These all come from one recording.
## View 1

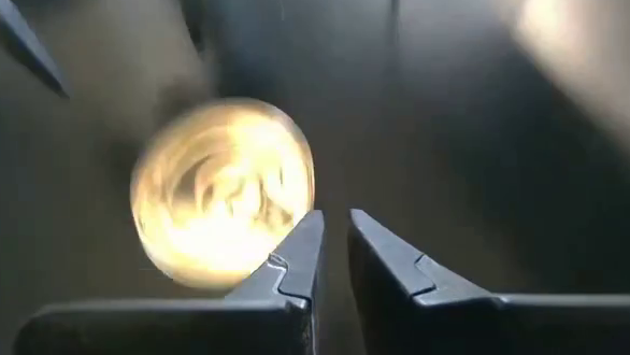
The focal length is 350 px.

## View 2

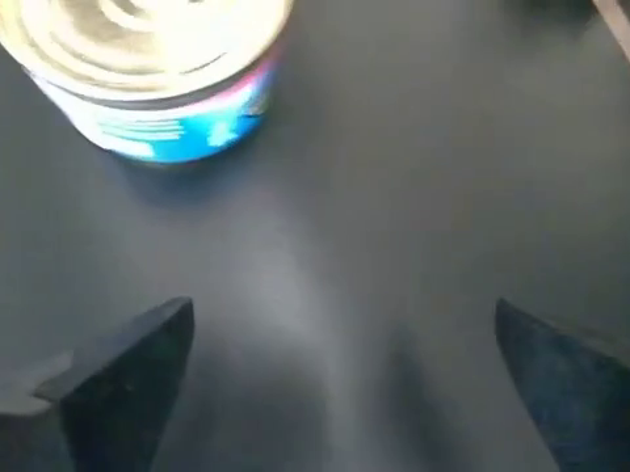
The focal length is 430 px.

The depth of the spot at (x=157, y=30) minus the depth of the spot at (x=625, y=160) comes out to -7.8 cm.
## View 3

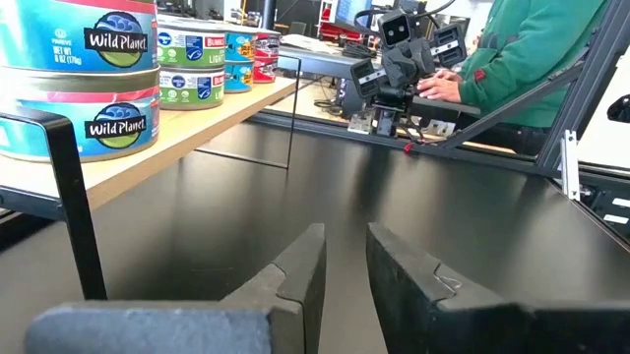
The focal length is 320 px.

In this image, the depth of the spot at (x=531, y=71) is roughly 75.4 cm.
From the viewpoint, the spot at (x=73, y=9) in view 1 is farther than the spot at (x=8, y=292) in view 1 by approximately 9.5 cm.
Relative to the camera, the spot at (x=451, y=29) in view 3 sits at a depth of 52.1 cm.
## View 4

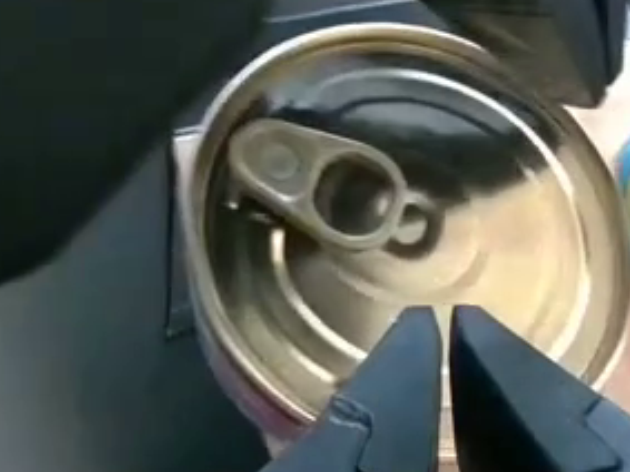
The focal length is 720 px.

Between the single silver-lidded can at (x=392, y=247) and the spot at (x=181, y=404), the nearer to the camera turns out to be the single silver-lidded can at (x=392, y=247).
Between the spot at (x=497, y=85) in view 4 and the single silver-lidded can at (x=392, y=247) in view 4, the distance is 4.2 cm.
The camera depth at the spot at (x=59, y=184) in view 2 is 15.6 cm.
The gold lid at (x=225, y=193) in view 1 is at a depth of 19.9 cm.
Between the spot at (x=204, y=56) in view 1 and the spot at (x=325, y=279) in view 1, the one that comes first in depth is the spot at (x=325, y=279) in view 1.
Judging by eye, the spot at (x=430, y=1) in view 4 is 12.6 cm from the camera.
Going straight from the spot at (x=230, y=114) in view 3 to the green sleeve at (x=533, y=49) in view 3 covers 78.0 cm.
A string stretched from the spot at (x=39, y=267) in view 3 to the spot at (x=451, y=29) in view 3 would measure 62.6 cm.
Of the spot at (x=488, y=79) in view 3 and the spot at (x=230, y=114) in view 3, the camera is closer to the spot at (x=230, y=114) in view 3.
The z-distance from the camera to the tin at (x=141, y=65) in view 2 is 11.6 cm.
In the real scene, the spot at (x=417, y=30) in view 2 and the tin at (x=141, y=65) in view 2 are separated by 13.9 cm, point to point.
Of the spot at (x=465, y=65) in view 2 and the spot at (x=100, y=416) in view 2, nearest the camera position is the spot at (x=100, y=416) in view 2.
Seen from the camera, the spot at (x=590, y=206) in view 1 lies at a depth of 19.1 cm.
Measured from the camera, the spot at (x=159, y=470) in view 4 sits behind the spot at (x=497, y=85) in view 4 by 14.5 cm.
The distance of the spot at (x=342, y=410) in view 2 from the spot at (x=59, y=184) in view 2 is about 13.2 cm.
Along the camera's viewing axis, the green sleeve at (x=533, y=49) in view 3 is 73.8 cm out.
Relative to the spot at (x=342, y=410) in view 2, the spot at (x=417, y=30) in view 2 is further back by 5.6 cm.
